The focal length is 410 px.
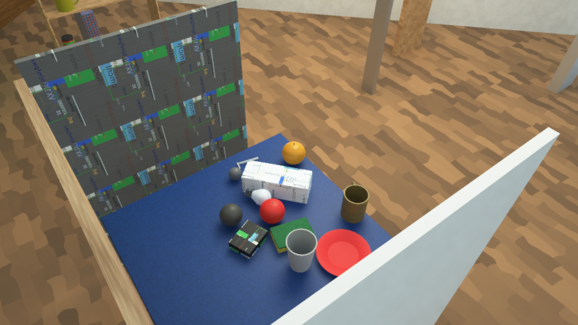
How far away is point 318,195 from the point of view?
1289 millimetres

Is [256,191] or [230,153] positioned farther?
[230,153]

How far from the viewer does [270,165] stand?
127.8cm

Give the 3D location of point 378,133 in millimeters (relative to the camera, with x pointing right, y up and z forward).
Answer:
(538, 177, 2455)

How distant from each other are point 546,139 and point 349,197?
25.05 inches

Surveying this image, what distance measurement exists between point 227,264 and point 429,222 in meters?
0.70

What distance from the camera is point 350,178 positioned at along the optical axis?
2.19 meters

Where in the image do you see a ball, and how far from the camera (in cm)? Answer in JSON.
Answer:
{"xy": [235, 173], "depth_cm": 129.6}

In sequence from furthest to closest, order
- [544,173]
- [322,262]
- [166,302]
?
[544,173]
[322,262]
[166,302]

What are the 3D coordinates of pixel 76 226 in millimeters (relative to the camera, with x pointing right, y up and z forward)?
(-1014, -306, 1946)

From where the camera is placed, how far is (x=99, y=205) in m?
1.53

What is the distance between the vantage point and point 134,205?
1248 mm

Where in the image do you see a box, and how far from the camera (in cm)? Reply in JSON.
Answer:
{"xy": [248, 239], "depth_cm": 113.5}

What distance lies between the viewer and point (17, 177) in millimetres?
2159

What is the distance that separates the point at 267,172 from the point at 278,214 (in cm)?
15.2

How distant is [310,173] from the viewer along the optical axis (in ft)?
4.12

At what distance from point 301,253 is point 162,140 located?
0.72 metres

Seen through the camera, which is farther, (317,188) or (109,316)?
(109,316)

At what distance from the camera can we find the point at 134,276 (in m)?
1.08
